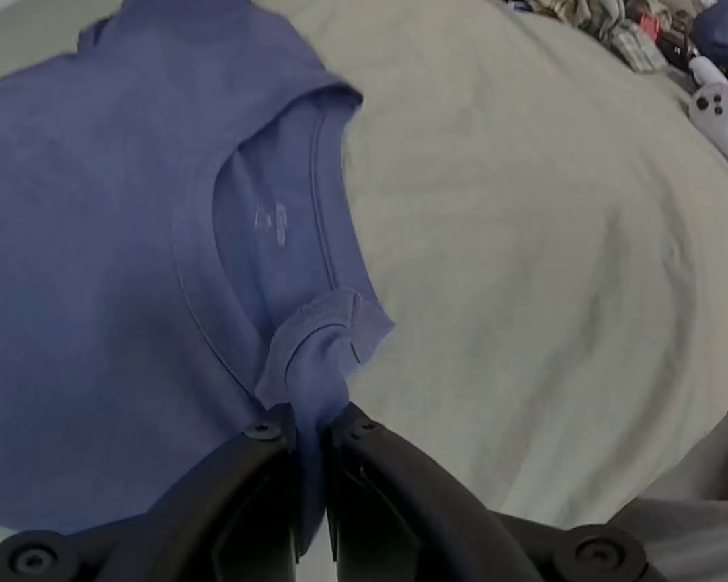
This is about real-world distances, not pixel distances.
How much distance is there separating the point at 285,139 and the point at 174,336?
0.393 ft

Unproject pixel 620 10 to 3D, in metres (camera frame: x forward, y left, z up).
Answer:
(0.305, -0.322, 0.314)

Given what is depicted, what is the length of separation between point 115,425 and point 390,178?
17.0cm

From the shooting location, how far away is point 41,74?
22.1cm

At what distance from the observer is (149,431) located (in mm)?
122

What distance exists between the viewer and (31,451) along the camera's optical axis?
10.8cm

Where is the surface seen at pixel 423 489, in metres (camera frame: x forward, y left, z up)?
(0.068, -0.012, -0.039)

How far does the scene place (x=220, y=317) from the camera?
14.4 cm

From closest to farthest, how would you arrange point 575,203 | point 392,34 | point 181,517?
point 181,517, point 575,203, point 392,34

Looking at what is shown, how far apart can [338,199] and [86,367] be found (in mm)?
136

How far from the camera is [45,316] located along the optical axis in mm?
135

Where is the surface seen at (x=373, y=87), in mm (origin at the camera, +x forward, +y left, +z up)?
(233, -9, 136)

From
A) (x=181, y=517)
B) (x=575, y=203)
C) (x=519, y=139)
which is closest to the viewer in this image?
(x=181, y=517)

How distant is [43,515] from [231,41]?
1.045 feet

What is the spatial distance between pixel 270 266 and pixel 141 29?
280 millimetres

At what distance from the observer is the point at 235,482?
68 millimetres

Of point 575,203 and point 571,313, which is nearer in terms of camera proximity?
point 571,313

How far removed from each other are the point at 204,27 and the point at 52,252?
225mm

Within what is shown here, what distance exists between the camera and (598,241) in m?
0.18

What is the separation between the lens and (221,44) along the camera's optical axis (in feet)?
0.77

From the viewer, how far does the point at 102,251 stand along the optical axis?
0.507 feet

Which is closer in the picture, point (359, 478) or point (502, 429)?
point (359, 478)
